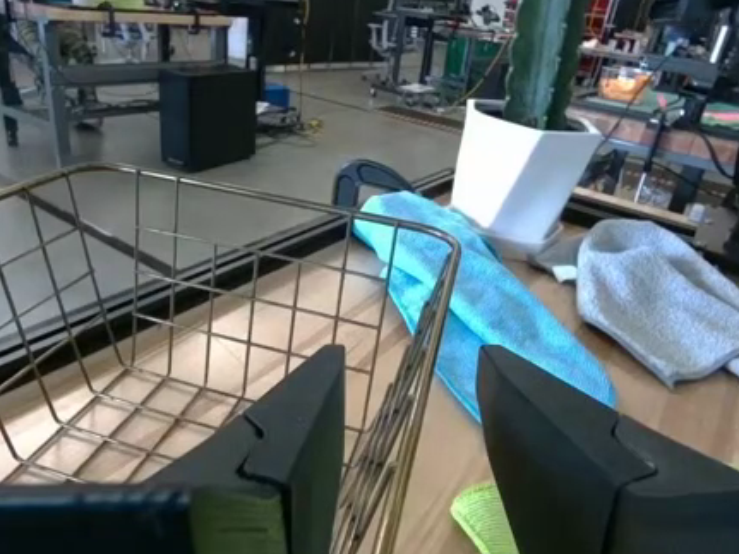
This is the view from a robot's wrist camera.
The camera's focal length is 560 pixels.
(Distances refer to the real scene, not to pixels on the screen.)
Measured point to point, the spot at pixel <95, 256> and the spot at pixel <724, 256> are 2286 mm apart.
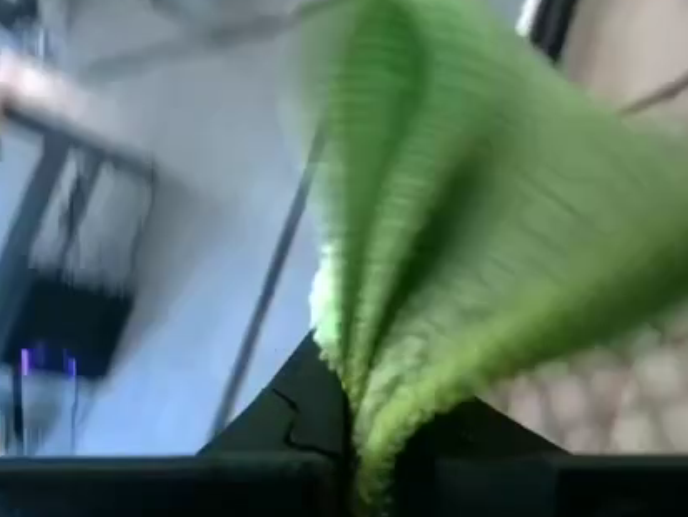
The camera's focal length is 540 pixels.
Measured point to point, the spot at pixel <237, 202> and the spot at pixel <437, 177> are 2255 mm apart.
